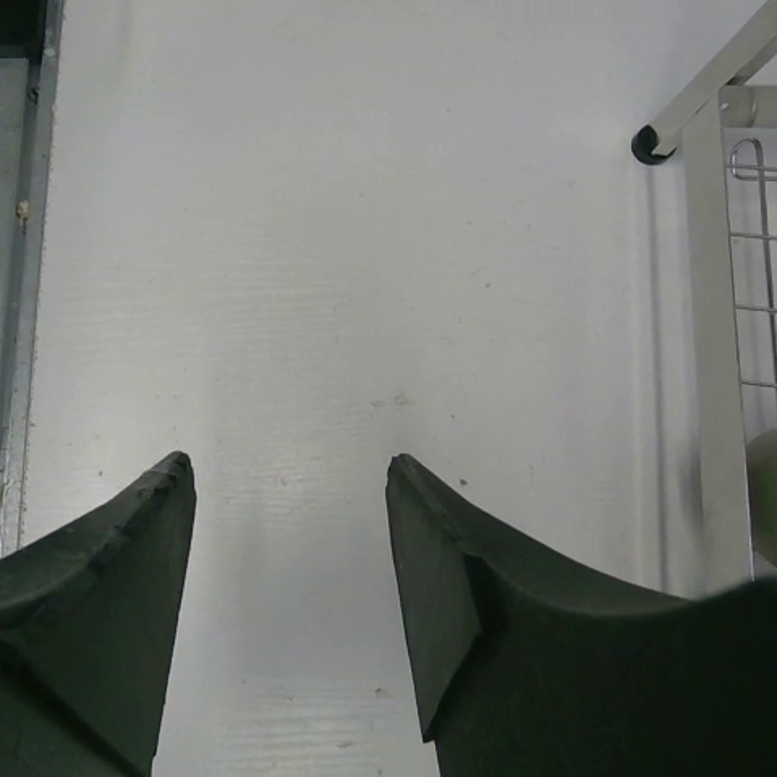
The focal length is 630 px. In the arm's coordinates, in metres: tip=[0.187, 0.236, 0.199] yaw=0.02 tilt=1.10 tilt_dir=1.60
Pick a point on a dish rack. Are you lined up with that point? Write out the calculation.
Dish rack: pixel (745, 182)
Where the gripper would land if it went straight down: (302, 503)
Error right in the image ≈ 0.256 m
Error up in the image ≈ 0.184 m
Image right, in the arm's axes = (cos(yaw), sin(yaw)) = (cos(0.02), sin(0.02)) = (1.000, 0.020)
Image up, in the arm's axes = (-sin(yaw), cos(yaw)) = (-0.020, 1.000)
Move = error right × image right + error up × image up = 0.256 × (1.000, 0.020) + 0.184 × (-0.020, 1.000) = (0.252, 0.189) m
New position = tip + move = (0.187, 0.236) + (0.252, 0.189) = (0.439, 0.425) m
Length of the move = √(0.252² + 0.189²) = 0.315 m
Lined up (within 0.02 m)? 0.315 ≥ 0.02, so no
